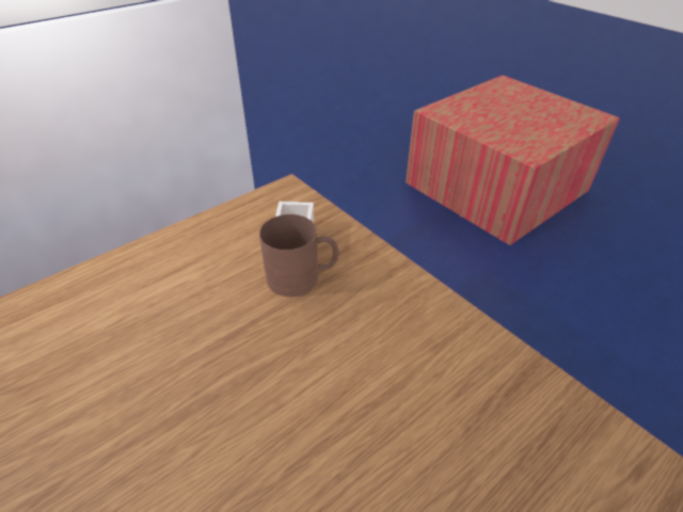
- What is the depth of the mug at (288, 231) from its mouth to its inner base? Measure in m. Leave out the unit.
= 0.107
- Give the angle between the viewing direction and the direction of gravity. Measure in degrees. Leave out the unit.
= 48
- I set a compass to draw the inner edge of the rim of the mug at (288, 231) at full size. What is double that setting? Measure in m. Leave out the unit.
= 0.092
